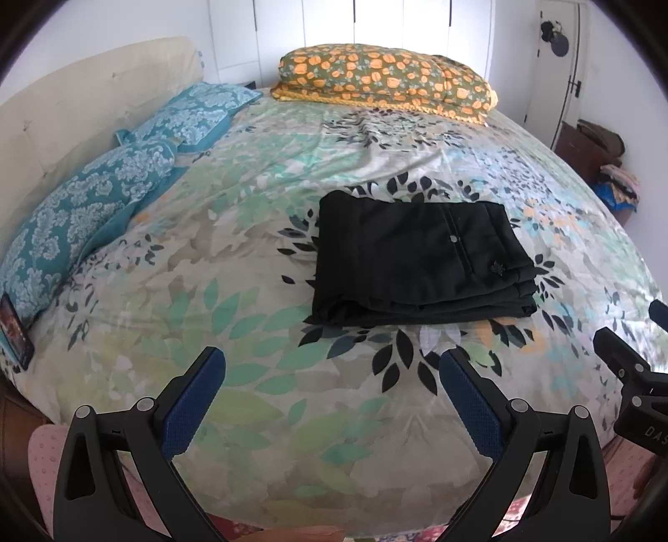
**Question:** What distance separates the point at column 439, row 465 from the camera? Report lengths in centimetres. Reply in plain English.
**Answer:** Estimated at 18.3 centimeters.

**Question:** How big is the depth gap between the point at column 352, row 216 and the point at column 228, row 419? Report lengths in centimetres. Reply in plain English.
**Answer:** by 14.9 centimeters

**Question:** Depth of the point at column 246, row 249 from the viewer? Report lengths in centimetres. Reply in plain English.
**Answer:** Close to 39.7 centimeters.

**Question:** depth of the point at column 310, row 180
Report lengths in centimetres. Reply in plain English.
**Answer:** Depth: 52.0 centimeters.

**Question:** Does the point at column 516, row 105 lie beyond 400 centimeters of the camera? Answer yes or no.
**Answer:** No

